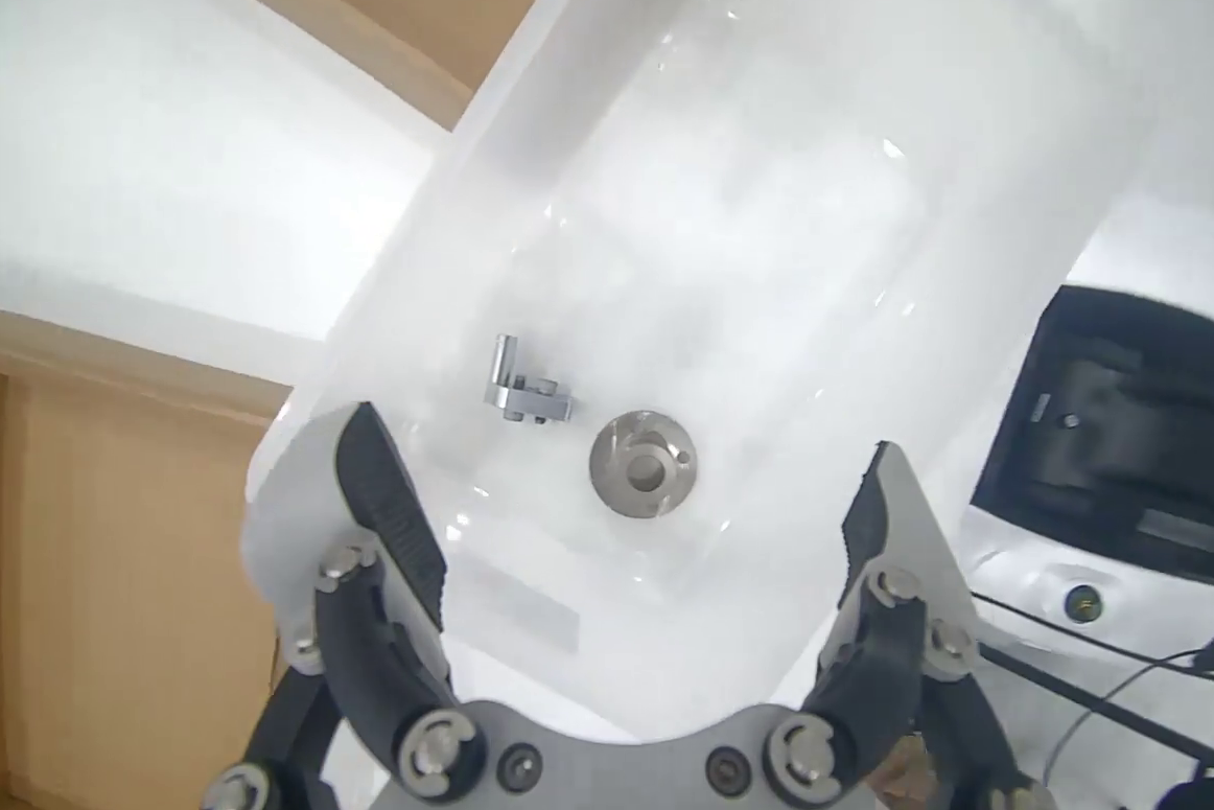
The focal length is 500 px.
For a two-finger grasp, how wide is the round metal flange at pixel (643,459)? -> 0.056 metres
Now find how far the small metal bracket at pixel (521,397) is from the round metal flange at pixel (643,459). -> 0.069 metres
What is the depth value of the small metal bracket at pixel (521,397)? -> 0.236 metres
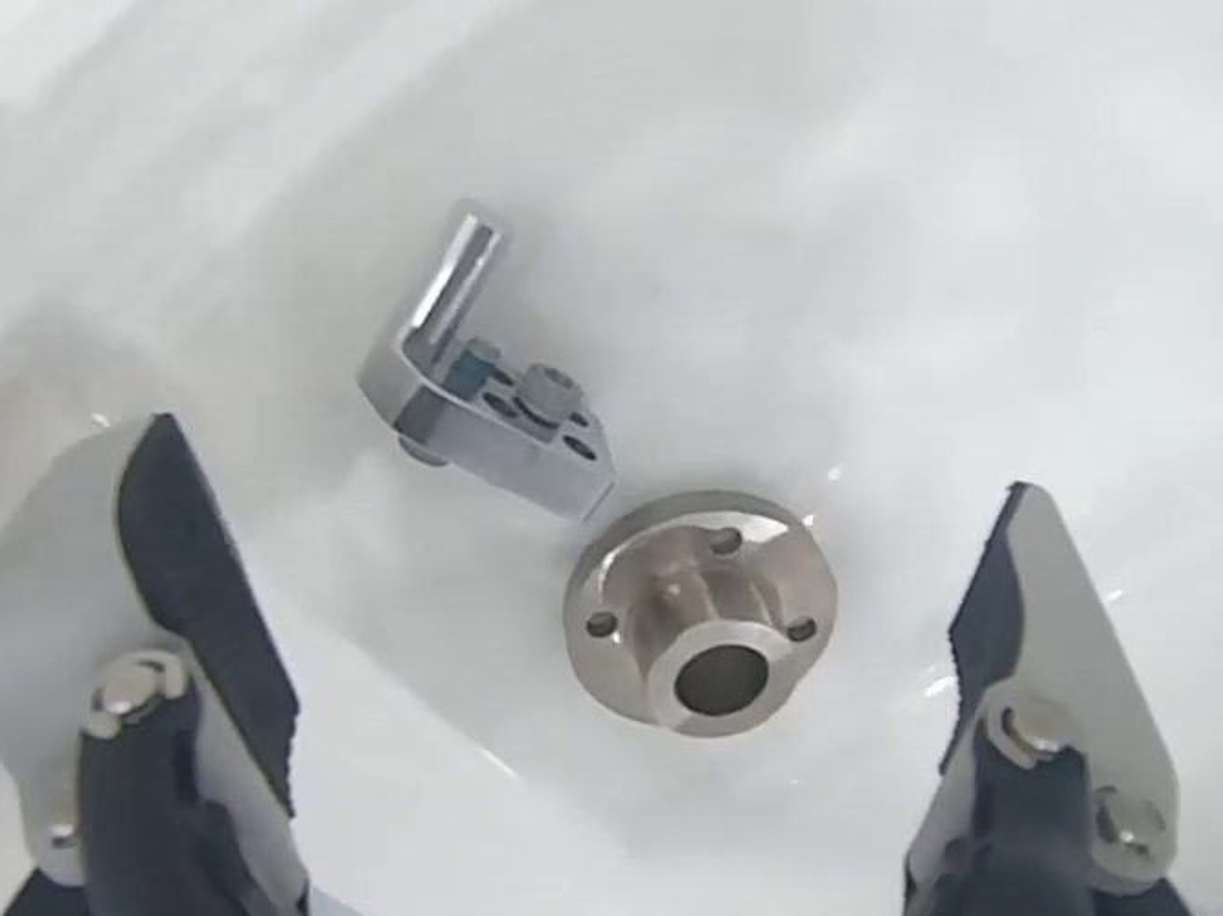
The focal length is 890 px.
Now find how far the small metal bracket at pixel (453,398) is from the round metal flange at pixel (705,600). -> 0.063 metres
What is the depth value of the round metal flange at pixel (705,600)? -> 0.165 metres
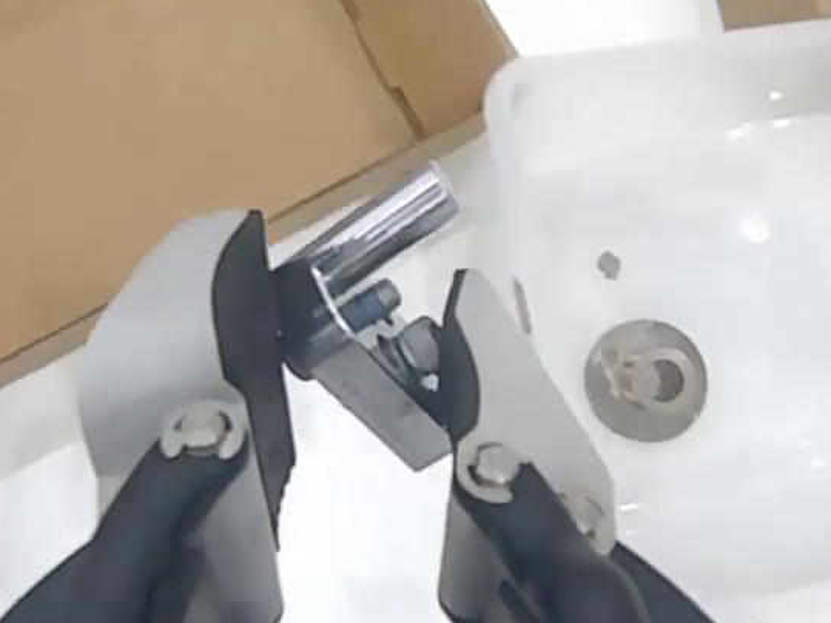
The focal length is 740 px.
What is the depth value of the round metal flange at pixel (642,373)? -> 0.333 metres
